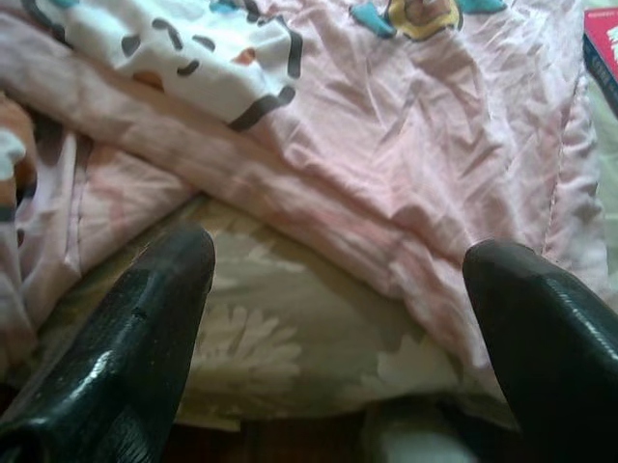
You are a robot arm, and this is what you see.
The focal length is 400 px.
<question>please estimate depth for the spot at pixel (403, 87)
Use millimetres. Answer in JSON.</question>
<answer>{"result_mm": 299}</answer>
<question>Say which is more distant from the camera: the spot at pixel (382, 22) or the spot at pixel (385, 313). Answer in JSON.</question>
<answer>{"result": "spot at pixel (382, 22)"}</answer>
<question>How far apart, point to point, are the spot at pixel (385, 313) and the spot at pixel (375, 340) in millimetres? Answer in JSON.</question>
<answer>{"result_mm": 20}</answer>
<question>Say which is nearer to the lens: the spot at pixel (73, 34) or the spot at pixel (8, 265). Answer in JSON.</question>
<answer>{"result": "spot at pixel (8, 265)"}</answer>
<question>Estimate how far from the lens the spot at pixel (375, 340) is. Use millimetres. Answer in JSON.</question>
<answer>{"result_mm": 257}</answer>
<question>Taking depth into account, what's the distance between the spot at pixel (403, 87) and the spot at pixel (8, 265) in millimetres? Answer in JSON.</question>
<answer>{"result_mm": 293}</answer>
<question>I'm wondering how far the spot at pixel (557, 231) is from the spot at pixel (73, 34). Use millimetres. Answer in JSON.</question>
<answer>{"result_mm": 352}</answer>
